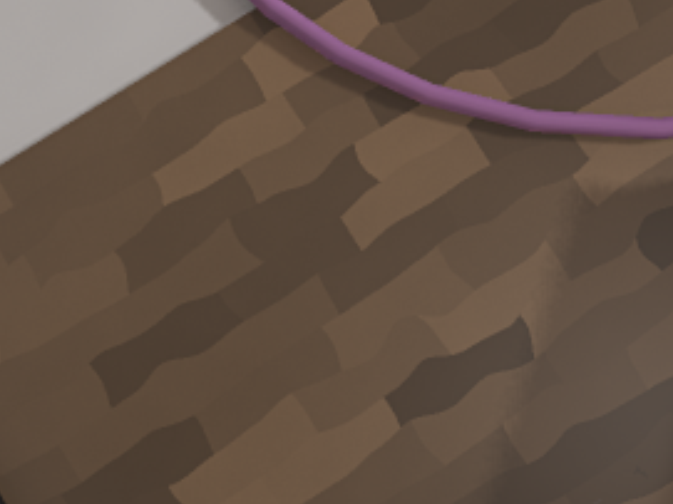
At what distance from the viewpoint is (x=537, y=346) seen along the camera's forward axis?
0.776 feet

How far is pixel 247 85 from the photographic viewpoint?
23.0 cm

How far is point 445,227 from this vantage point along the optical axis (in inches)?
9.26

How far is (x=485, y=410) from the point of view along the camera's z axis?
0.767 feet
